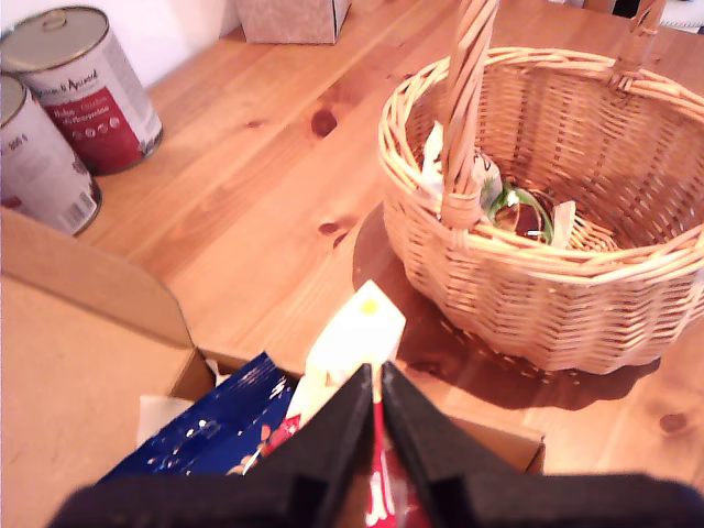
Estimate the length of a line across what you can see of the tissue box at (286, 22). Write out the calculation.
Actual span ≈ 11.8 cm
Opposite edges: (242, 22), (342, 22)
Apparent span = 342 − 242 = 100 px
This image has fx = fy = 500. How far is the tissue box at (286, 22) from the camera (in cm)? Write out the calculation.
Depth = focal length × actual span ÷ apparent span = 500 × 11.8 ÷ 100 = 59.0 cm
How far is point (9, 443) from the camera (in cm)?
24.8
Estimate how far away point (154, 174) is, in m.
0.486
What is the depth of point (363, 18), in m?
0.620
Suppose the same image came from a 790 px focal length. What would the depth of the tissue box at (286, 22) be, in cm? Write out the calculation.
Depth = focal length × actual span ÷ apparent span = 790 × 11.8 ÷ 100 = 93.2 cm
